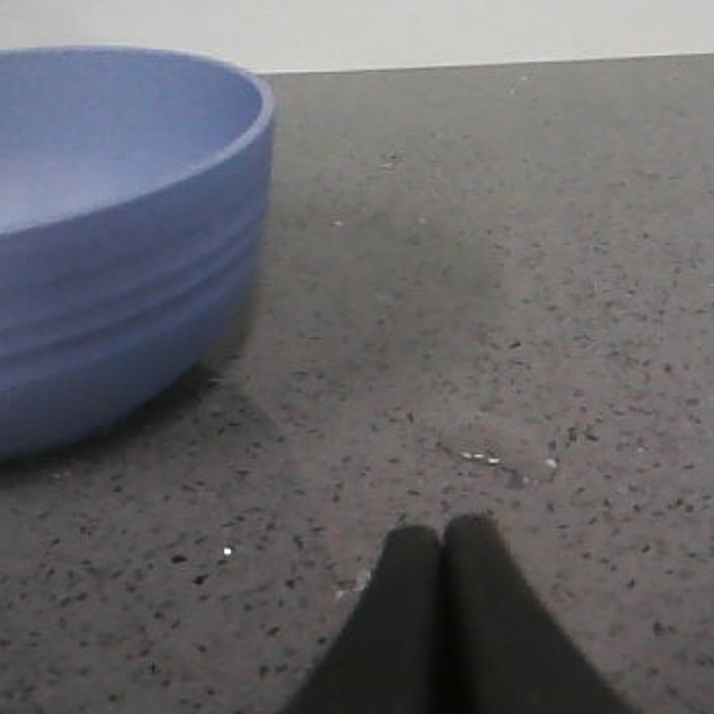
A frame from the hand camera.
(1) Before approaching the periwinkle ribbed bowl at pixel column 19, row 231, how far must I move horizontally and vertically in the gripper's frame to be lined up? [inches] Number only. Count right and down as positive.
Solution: [-3.0, -0.9]
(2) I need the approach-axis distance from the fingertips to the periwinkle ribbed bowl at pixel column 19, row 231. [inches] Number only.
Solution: 3.0
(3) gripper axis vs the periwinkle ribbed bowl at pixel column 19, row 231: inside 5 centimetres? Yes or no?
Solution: No
